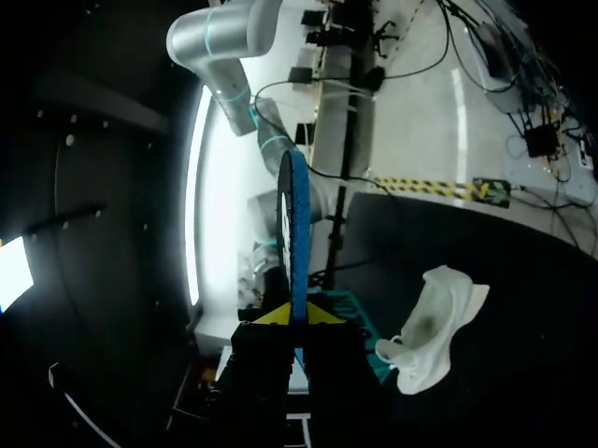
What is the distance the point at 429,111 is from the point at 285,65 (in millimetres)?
2640

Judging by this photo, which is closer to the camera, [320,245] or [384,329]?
[384,329]

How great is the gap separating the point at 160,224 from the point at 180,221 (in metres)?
0.624

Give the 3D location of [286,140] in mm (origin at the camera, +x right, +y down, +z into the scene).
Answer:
(-35, -232, 479)

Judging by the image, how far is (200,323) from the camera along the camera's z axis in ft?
10.765

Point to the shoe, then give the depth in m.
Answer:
(434, 328), 0.241 m

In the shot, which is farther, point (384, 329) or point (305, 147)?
point (305, 147)

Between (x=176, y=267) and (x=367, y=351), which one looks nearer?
(x=367, y=351)

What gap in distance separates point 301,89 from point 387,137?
176.4cm

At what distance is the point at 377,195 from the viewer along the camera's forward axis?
0.637 m

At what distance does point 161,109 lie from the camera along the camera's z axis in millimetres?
2186

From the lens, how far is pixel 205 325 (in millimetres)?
3258

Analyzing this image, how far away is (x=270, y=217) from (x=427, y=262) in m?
0.350

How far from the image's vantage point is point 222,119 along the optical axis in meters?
2.744

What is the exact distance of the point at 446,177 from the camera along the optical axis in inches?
43.02

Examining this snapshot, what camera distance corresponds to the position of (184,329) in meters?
2.932

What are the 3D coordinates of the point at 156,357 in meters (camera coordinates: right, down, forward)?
(-2.385, 2.133, 2.104)

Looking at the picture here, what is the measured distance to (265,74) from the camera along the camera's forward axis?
2.563 metres
